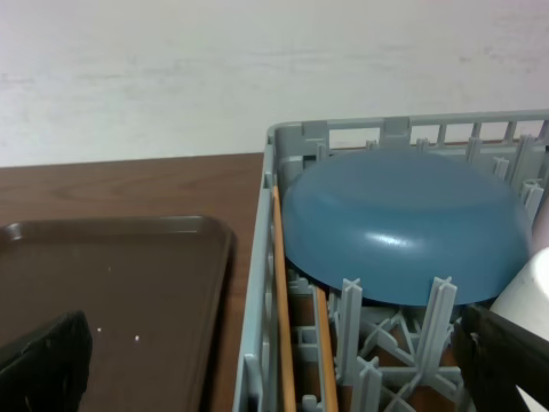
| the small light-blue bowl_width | 17 cm. |
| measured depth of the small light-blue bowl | 24 cm. |
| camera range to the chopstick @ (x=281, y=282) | 26 cm. |
